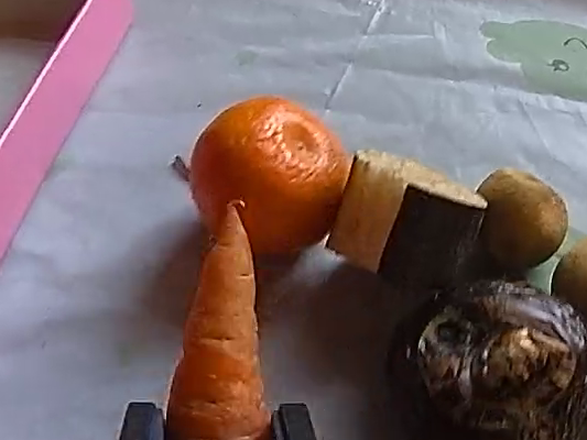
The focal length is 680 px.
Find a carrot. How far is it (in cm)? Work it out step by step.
Pixel: (220, 359)
Opposite edges: (175, 366), (261, 366)
Apparent size = 261 - 175 = 86 px
Real size: about 1.5 cm
Distance = focal length * real size / apparent size = 680 * 1.5 / 86 = 11.9 cm
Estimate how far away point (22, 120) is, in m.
0.18
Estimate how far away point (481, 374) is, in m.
0.12
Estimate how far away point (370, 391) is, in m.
0.15
